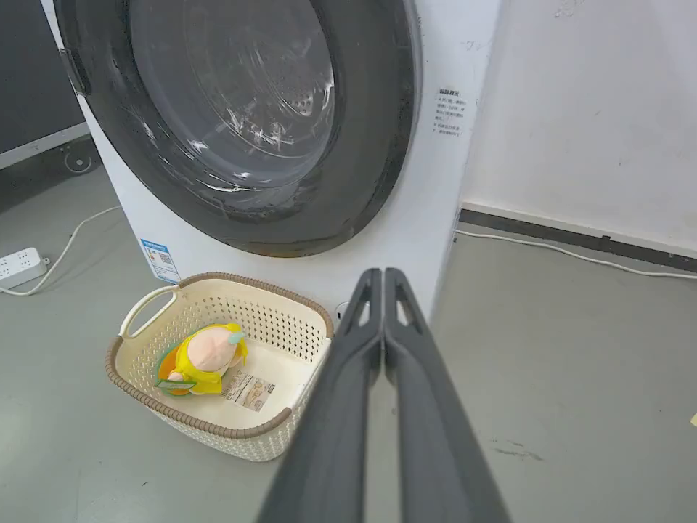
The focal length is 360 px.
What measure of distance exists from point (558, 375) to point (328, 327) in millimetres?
460

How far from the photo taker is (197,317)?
0.664m

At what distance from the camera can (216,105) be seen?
0.525m

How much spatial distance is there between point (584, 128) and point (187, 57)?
0.811m

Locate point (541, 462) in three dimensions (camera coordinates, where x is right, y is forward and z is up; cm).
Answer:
(30.5, 54.0, -31.9)

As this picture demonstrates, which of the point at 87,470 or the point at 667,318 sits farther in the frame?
the point at 667,318

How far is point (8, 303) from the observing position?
81.9 cm

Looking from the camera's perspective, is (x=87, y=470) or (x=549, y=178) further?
(x=549, y=178)

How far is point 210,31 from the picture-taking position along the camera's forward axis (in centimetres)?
45.7

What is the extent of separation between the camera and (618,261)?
35.36 inches

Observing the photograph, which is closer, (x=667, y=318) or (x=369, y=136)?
(x=369, y=136)

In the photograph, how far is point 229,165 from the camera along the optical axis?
556 mm

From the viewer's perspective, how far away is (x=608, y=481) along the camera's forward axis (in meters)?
0.512

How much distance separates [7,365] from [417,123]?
858 millimetres

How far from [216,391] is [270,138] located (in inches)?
15.55

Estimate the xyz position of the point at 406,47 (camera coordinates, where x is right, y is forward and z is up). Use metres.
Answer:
(0.050, 0.306, 0.187)

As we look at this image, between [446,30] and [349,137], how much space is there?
138 mm

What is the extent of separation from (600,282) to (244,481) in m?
0.887

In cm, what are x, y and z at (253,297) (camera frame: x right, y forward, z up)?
(-16.9, 64.9, -6.3)

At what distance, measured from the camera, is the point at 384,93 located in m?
0.340

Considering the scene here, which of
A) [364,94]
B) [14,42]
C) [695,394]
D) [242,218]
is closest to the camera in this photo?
[364,94]

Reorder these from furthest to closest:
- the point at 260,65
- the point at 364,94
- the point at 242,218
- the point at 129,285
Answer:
1. the point at 129,285
2. the point at 242,218
3. the point at 260,65
4. the point at 364,94

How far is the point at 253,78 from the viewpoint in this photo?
47.3 centimetres
